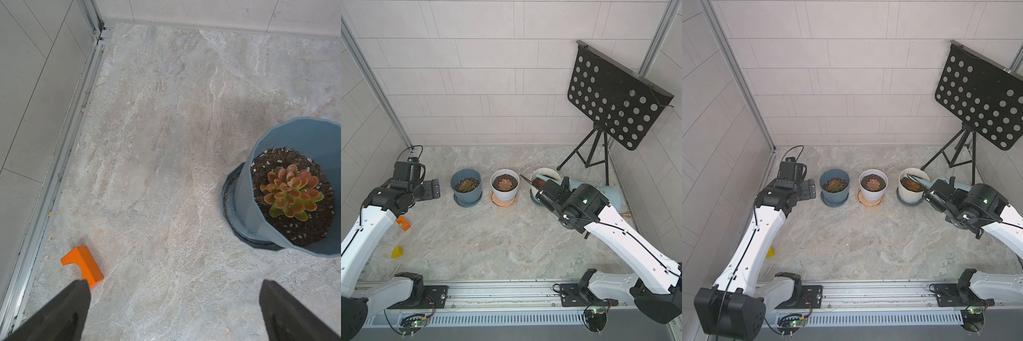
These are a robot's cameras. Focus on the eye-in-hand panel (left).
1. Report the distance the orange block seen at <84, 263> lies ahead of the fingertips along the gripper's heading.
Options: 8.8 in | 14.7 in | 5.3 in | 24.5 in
5.3 in
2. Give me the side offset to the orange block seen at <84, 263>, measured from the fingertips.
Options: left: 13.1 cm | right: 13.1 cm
left: 13.1 cm
